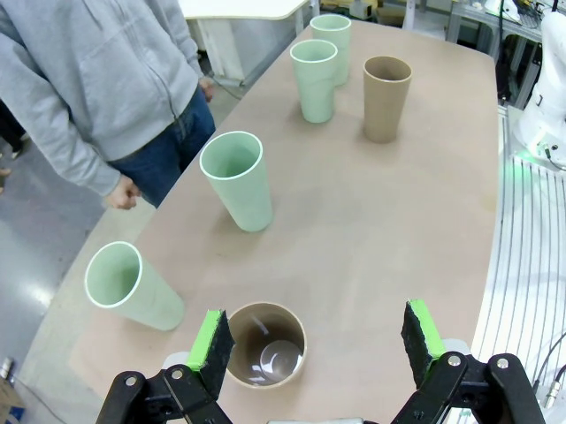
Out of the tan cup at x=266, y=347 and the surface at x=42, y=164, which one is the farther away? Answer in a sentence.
I'd go with the surface at x=42, y=164.
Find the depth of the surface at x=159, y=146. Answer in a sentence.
The surface at x=159, y=146 sits about 0.757 meters away.
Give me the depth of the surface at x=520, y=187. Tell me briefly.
0.680 meters or so.
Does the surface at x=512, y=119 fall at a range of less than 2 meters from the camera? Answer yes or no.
yes
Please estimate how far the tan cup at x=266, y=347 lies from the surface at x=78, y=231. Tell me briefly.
Approximately 1.795 meters.
